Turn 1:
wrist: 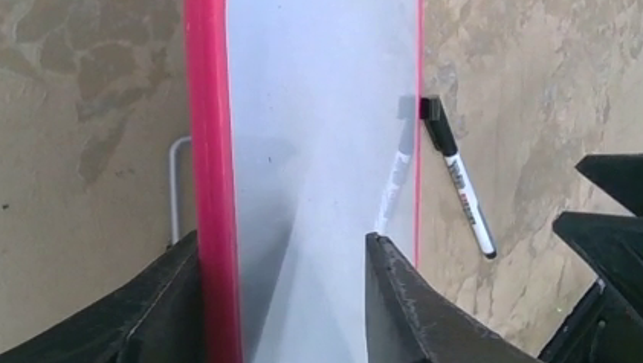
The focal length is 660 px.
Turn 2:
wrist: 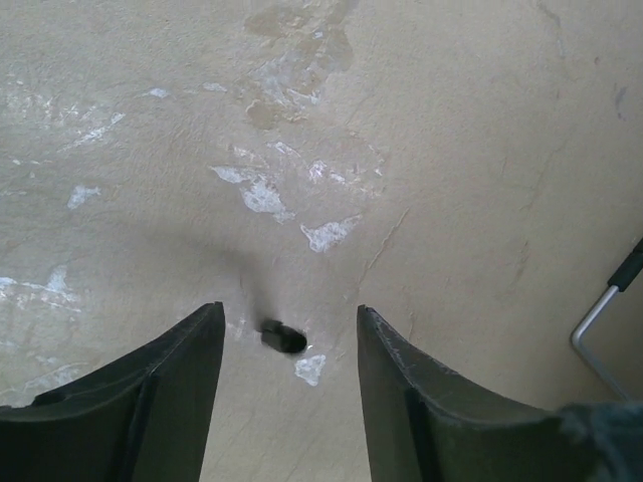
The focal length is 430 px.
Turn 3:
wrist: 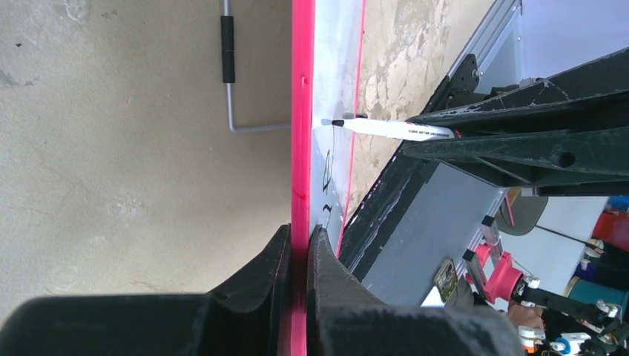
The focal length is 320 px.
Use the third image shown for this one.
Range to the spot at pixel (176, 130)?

0.260 m

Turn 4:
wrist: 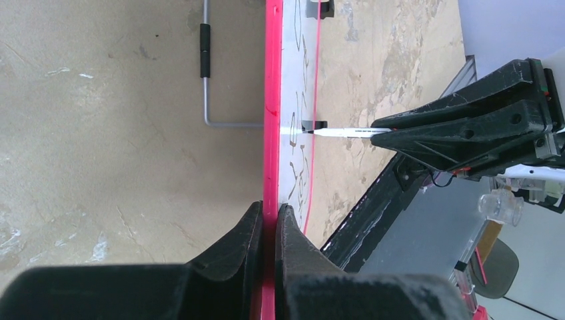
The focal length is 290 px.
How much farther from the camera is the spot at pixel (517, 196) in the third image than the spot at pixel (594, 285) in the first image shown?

0.799 m

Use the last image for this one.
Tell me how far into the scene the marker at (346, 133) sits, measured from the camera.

0.279 m

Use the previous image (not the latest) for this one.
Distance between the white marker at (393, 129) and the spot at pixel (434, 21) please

0.371 m

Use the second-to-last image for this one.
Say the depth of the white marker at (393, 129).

0.177 m

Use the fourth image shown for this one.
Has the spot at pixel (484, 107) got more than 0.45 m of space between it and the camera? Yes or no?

No

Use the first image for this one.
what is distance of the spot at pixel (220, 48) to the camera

0.120 m

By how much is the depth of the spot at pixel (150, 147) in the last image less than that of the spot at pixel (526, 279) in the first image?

0.260 m

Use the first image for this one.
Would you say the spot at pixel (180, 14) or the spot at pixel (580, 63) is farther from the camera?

The spot at pixel (580, 63)

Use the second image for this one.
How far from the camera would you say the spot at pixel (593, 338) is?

0.285 m

